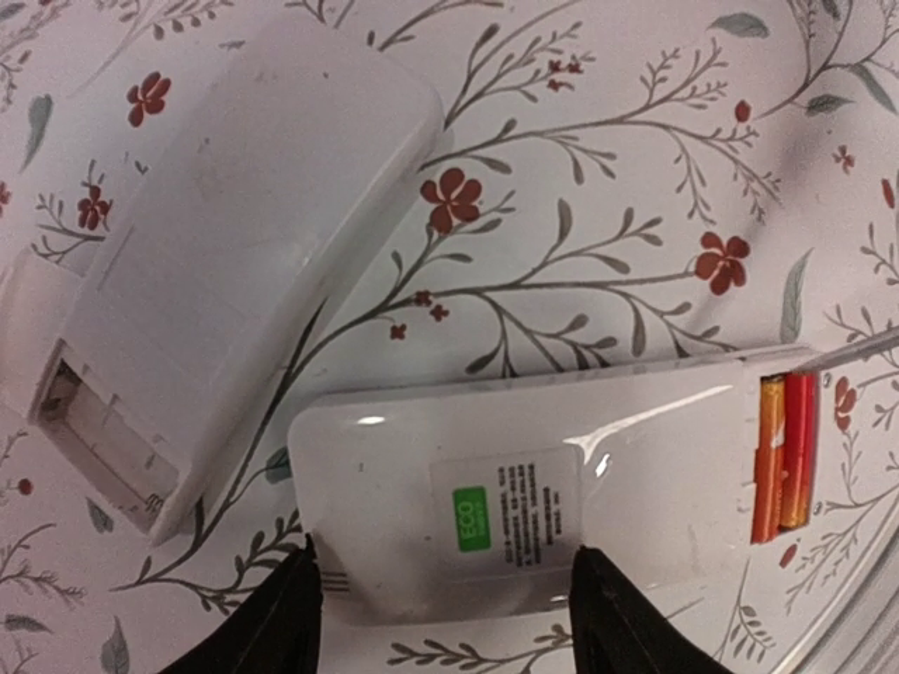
### I need to line up with the detached white battery cover seen at [270, 202]. How far sideways? No need to be exact.
left by 4cm

### In the picture from the camera on the wrist, what's the up/down difference between the detached white battery cover seen at [270, 202] and the gripper's direction line? No need to be exact.
up by 7cm

### Advance the TCP 7.4cm along its approach direction: would it remain short of the detached white battery cover seen at [270, 202]? Answer yes or no.
no

